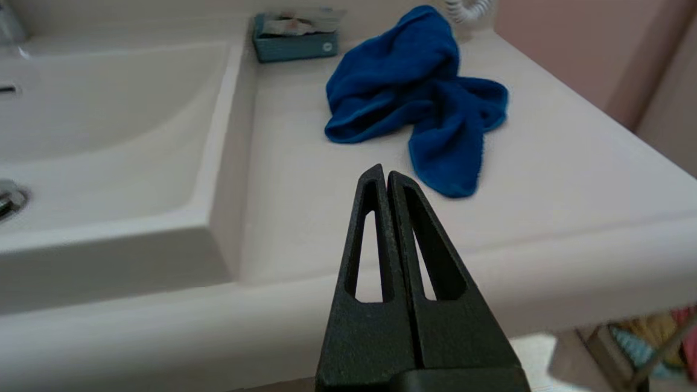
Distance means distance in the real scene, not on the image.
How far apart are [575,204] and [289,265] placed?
22.8 cm

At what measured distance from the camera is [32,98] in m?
0.49

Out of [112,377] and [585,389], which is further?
[585,389]

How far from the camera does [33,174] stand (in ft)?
1.70

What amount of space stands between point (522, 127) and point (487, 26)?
0.26 meters

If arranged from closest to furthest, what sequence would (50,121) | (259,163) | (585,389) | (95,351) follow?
(95,351) → (259,163) → (50,121) → (585,389)

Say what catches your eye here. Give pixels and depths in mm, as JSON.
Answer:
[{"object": "towel", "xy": [417, 93], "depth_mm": 358}]

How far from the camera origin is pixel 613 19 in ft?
2.04

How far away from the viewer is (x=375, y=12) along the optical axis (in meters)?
0.57

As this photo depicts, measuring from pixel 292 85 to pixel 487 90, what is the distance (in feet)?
0.76

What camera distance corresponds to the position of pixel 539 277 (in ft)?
0.86

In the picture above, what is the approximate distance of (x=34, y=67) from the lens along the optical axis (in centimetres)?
48.2

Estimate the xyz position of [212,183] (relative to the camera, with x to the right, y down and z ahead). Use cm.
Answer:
(-8.9, -0.9, 25.9)

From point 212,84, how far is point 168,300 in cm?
28.7

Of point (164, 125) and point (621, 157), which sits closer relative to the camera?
point (621, 157)

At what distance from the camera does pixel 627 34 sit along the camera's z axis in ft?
2.10

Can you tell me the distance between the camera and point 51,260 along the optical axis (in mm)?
237

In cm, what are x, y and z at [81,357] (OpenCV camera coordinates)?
(-17.1, 10.4, 25.3)
